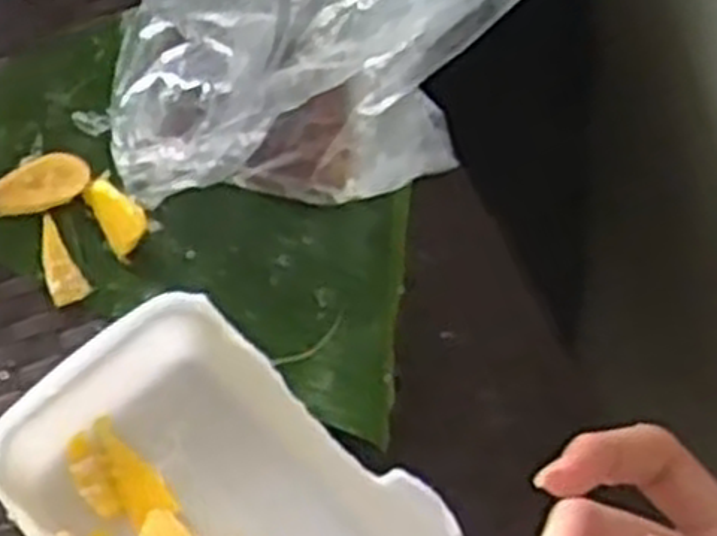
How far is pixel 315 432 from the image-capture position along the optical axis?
43.5 cm

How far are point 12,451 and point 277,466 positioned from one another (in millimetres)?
101

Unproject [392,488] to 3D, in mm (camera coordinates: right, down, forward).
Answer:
(11, 80, 427)

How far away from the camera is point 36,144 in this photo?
0.506 m

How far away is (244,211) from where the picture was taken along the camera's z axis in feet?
1.650

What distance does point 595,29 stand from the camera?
1.040 m

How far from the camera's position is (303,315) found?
1.569 feet

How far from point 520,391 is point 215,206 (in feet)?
0.492

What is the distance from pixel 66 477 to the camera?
429 mm

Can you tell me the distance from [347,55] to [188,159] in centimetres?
9.6

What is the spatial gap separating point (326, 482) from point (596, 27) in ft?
2.307

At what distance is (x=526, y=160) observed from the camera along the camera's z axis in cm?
115.6

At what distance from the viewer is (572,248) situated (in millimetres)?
1136

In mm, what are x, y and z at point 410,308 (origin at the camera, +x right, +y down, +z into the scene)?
(21, 17, 492)

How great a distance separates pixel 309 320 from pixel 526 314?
92mm

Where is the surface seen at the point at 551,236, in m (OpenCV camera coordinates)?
(0.186, -0.032, 1.148)

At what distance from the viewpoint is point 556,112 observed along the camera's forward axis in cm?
110.7

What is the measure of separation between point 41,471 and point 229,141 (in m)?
0.149
